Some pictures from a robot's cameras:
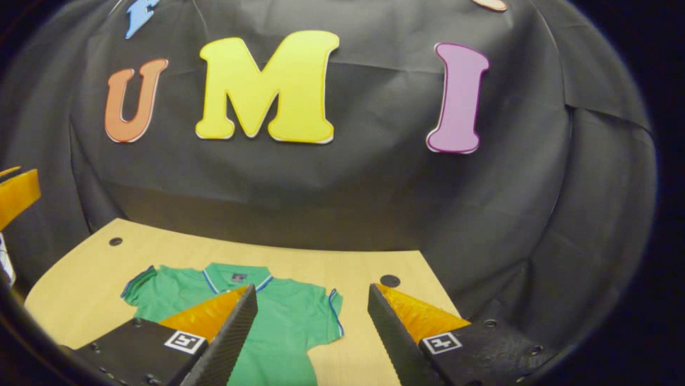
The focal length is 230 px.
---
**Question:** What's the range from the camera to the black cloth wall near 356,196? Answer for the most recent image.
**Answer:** ~55.7 cm

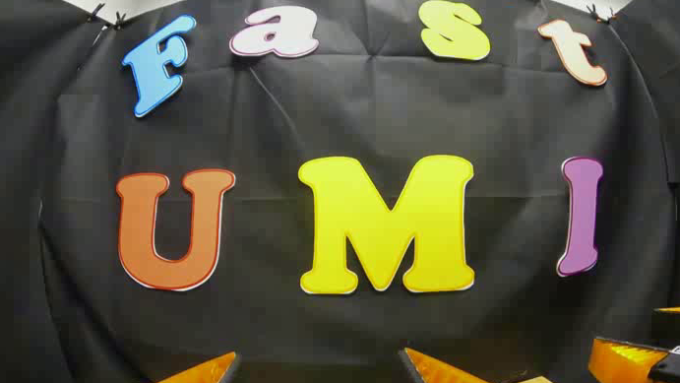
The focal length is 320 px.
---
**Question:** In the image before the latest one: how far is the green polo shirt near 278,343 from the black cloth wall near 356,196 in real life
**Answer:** ~41.3 cm

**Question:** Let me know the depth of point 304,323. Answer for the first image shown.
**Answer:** ~38.6 cm

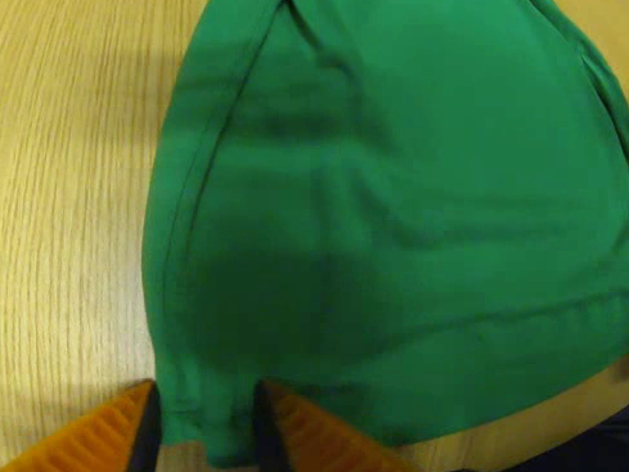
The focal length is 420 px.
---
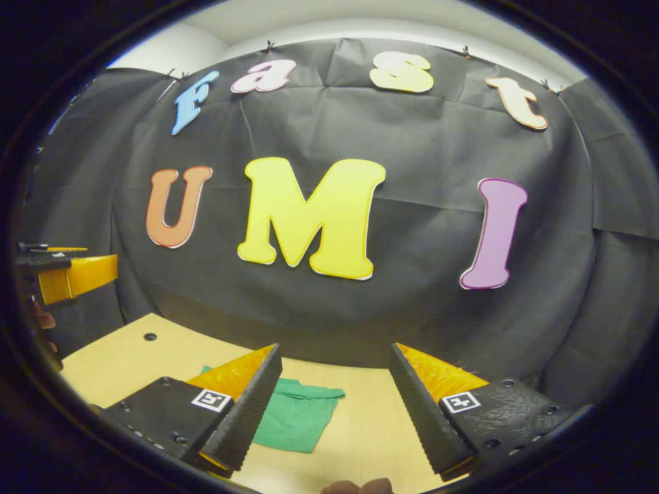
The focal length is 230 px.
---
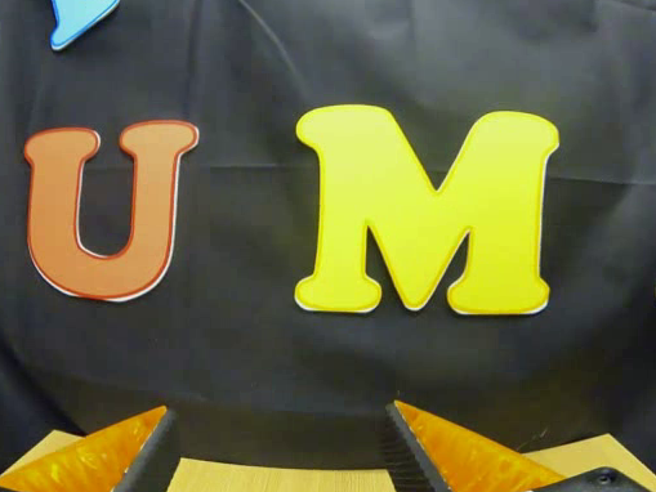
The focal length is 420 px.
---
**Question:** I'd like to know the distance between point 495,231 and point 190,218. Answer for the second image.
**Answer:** ~64.7 cm

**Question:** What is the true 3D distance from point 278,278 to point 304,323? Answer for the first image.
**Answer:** ~16.1 cm

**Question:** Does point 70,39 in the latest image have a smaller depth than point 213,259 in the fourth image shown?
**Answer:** Yes

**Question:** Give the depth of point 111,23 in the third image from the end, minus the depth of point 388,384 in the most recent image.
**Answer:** -28.1 cm

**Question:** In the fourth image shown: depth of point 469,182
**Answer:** ~44.4 cm

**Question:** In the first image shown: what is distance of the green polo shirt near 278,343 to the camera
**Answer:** ~32.0 cm

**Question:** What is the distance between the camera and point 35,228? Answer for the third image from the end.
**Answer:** ~16.5 cm

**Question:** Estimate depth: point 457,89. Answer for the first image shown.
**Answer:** ~43.8 cm

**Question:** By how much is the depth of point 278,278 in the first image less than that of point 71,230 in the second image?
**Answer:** 8.3 cm

